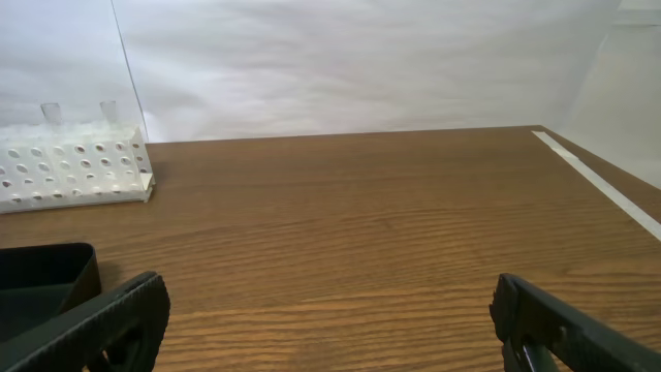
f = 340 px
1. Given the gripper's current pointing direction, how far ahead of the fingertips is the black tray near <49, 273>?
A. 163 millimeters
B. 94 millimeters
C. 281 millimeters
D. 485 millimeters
A. 163 millimeters
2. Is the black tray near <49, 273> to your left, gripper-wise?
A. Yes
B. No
A. Yes
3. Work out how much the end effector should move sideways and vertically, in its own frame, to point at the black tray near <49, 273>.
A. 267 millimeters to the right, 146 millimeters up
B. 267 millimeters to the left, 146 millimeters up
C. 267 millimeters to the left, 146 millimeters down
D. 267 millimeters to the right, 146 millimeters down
C. 267 millimeters to the left, 146 millimeters down
